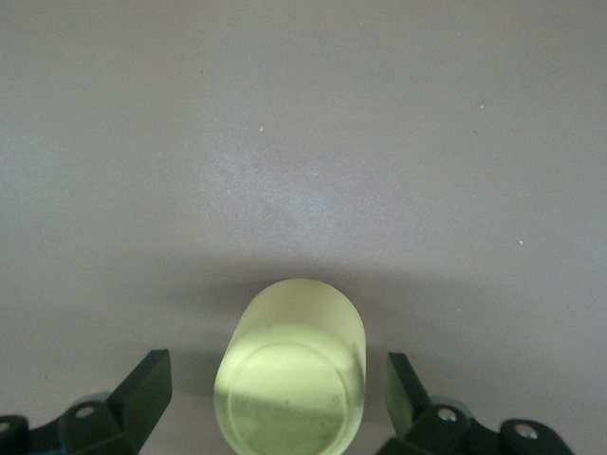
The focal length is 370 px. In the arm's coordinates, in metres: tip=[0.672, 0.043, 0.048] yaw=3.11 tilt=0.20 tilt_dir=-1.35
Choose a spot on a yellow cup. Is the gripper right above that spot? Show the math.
Yellow cup: pixel (289, 381)
Spot straight below the gripper: (281, 362)
Gap right in the image ≈ 0.007 m
Gap up in the image ≈ 0.002 m
Image right, in the arm's axes = (cos(yaw), sin(yaw)) = (cos(3.11), sin(3.11)) = (-1.000, 0.032)
Image up, in the arm's axes = (-sin(yaw), cos(yaw)) = (-0.032, -1.000)
Move = gap right × image right + gap up × image up = 0.007 × (-1.000, 0.032) + 0.002 × (-0.032, -1.000) = (-0.007, -0.002) m
Goal = tip + move = (0.672, 0.043) + (-0.007, -0.002) = (0.665, 0.041) m
Length of the move = √((-0.007)² + (-0.002)²) = 0.007 m
Lined up (within 0.02 m)? 0.007 < 0.02, so yes
